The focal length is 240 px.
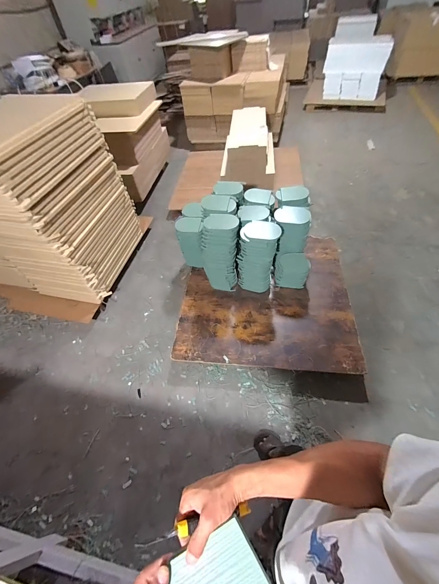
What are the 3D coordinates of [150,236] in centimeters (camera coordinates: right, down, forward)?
(-70.3, -57.5, 248.4)

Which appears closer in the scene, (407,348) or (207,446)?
(207,446)

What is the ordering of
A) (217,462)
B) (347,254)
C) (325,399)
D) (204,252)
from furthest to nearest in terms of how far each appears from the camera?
(347,254) > (204,252) > (325,399) > (217,462)

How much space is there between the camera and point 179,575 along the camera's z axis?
0.36 m

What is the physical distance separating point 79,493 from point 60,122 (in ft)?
6.46

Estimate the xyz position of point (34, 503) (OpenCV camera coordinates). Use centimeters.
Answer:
(-91.6, 104.8, 123.9)

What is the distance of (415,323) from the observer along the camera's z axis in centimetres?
171.6

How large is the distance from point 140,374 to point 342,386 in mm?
1280

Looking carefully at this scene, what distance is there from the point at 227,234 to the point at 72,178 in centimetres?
98.2

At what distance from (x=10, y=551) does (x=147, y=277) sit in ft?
5.34

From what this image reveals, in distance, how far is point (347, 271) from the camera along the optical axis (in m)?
2.23

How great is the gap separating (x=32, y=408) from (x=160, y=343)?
0.86 meters

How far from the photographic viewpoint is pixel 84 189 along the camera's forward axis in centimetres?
154.8

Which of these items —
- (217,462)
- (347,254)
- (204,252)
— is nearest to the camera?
(217,462)

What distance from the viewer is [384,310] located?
6.392 feet

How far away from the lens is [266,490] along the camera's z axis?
398 millimetres

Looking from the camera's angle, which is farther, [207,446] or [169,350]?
[169,350]

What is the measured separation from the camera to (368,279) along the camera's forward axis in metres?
2.08

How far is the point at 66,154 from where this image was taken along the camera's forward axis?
1381 millimetres

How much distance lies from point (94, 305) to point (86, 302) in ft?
0.21

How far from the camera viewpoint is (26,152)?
117.3cm

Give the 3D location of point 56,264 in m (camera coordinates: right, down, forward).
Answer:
(-1.054, -0.185, 1.580)

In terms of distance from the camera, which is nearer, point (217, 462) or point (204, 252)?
point (217, 462)
